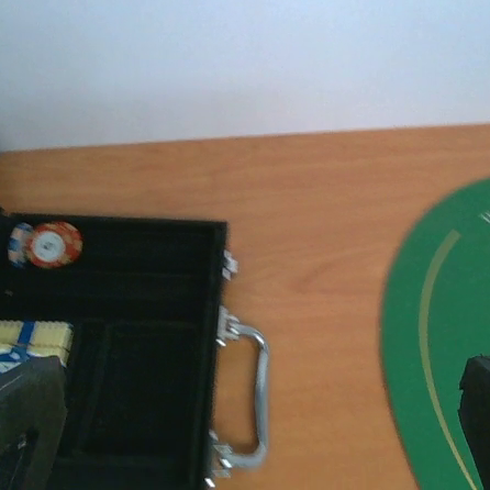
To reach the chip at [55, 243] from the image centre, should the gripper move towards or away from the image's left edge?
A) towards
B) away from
A) towards
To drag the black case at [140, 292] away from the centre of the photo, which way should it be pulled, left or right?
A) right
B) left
B) left
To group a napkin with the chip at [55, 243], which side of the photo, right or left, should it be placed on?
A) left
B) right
A) left
